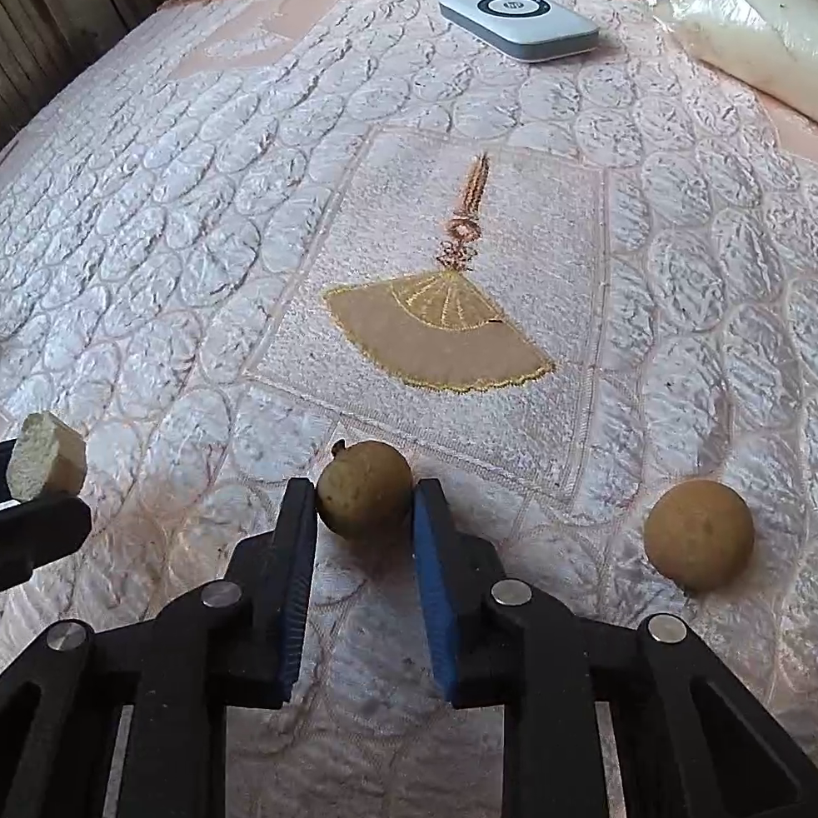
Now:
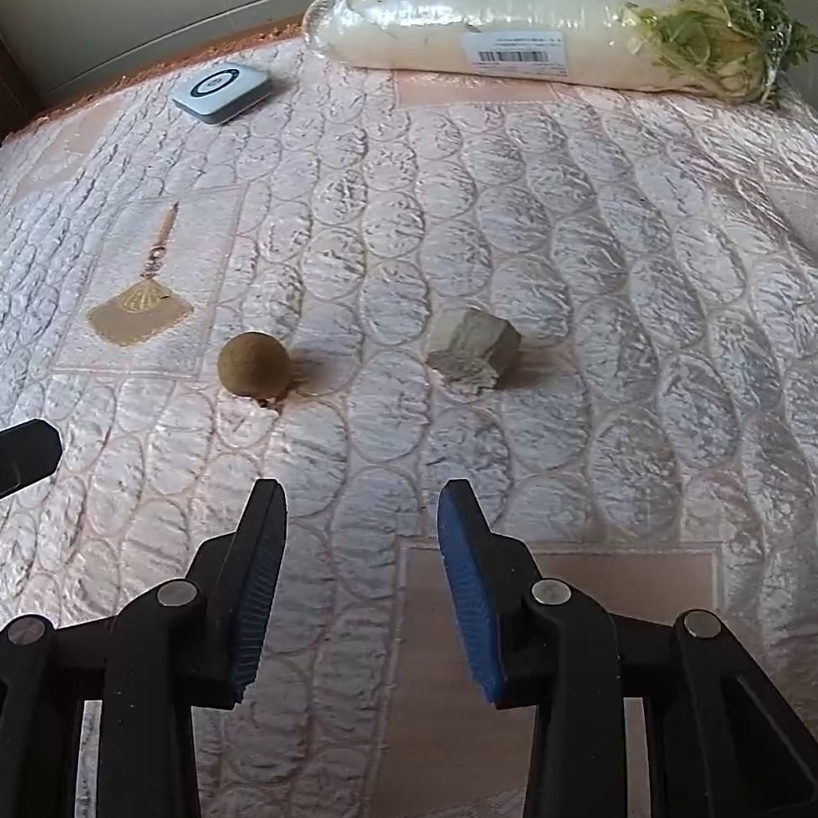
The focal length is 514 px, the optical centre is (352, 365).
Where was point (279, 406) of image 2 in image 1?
[704, 596]
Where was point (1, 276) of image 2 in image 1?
[150, 174]
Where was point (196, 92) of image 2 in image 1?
[486, 7]
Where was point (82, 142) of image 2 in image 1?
[286, 24]
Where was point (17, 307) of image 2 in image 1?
[179, 234]
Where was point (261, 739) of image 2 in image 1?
out of view
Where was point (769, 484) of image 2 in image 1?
out of view
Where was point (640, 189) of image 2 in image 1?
out of view
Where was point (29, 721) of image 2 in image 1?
on the gripper
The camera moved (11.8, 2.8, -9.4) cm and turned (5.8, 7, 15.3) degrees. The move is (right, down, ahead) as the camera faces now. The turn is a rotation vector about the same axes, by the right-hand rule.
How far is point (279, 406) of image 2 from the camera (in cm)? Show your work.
In image 1: (704, 596)
Lens distortion: too large to triangulate
Depth by eye ~ 19.7 cm
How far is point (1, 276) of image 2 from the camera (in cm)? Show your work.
In image 1: (150, 174)
Lens distortion: too large to triangulate
Depth by eye ~ 32.8 cm
